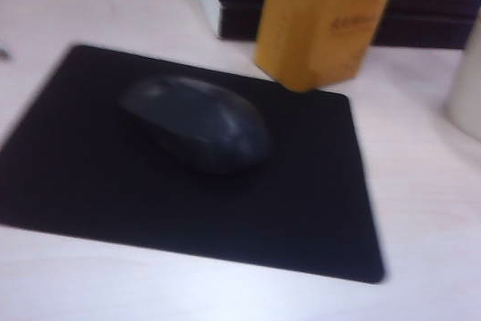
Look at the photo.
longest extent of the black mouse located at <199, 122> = 3.5 inches
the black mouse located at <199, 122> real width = 2.0 inches
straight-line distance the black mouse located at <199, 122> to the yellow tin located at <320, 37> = 5.2 inches
